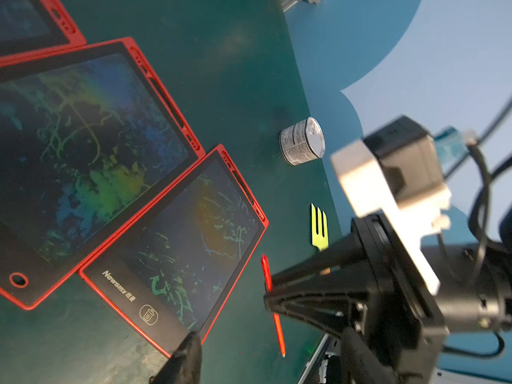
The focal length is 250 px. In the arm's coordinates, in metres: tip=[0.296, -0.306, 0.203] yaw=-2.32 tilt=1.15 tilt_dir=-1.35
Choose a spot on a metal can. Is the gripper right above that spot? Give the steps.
Metal can: at (302, 140)
Spot straight below the gripper: (95, 318)
Gap right in the image ≈ 0.246 m
Gap up in the image ≈ 0.259 m
Image right, in the arm's axes = (cos(yaw), sin(yaw)) = (cos(-2.32), sin(-2.32)) = (-0.681, -0.732)
Image up, in the arm's axes = (-sin(yaw), cos(yaw)) = (0.732, -0.681)
Move = gap right · image right + gap up · image up = 0.246 · (-0.681, -0.732) + 0.259 · (0.732, -0.681) = (0.022, -0.356) m
Target = tip + move = (0.296, -0.306) + (0.022, -0.356) = (0.318, -0.662) m
Distance to move = √(0.022² + (-0.356)²) = 0.357 m
Lined up (within 0.02 m)? 0.357 ≥ 0.02, so no
